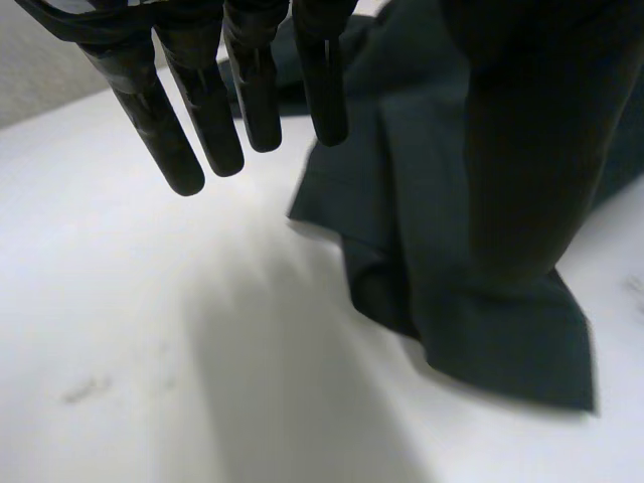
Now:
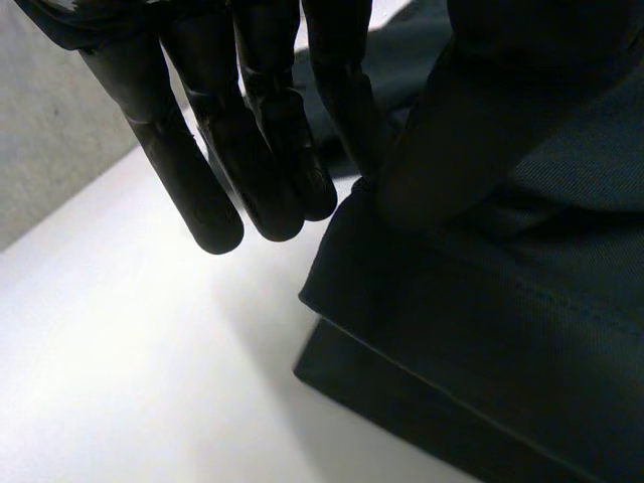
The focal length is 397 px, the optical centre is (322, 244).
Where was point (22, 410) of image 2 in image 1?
[30, 247]
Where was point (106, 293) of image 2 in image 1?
[121, 178]
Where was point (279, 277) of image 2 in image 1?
[265, 208]
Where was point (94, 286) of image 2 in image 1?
[112, 169]
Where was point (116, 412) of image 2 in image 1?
[105, 269]
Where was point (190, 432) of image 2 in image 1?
[158, 297]
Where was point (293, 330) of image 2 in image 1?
[261, 250]
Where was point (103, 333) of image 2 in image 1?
[110, 209]
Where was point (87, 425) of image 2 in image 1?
[80, 272]
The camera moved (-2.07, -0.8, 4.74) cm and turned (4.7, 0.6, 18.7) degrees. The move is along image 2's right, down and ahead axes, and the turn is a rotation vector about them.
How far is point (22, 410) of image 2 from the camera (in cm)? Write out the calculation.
In image 1: (30, 247)
Lens distortion: small
With the camera's turn undone = (30, 247) rotated by (-4.7, -0.6, -18.7) degrees = (42, 376)
Disparity in y = 376 - 410 = -34 px
Pixels from centre = 376 - 244 = 132 px
Depth = (focal length * move down - pixels from centre * move ahead) / disparity = (397 * (-0.8) - 132 * 4.74) / (-34) = (-317.6 - 625.68) / (-34) = -943.28 / (-34) = 27.7 cm
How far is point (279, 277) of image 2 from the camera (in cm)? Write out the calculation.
In image 1: (265, 208)
Lens distortion: small
With the camera's turn undone = (265, 208) rotated by (-4.7, -0.6, -18.7) degrees = (258, 261)
Disparity in x = 258 - 279 = -21 px
Pixels from centre = 258 - 322 = -64 px
Depth = (focal length * move right - pixels from centre * move ahead) / disparity = (397 * (-2.07) - (-64) * 4.74) / (-21) = (-821.79 - (-303.36)) / (-21) = -518.43 / (-21) = 24.7 cm
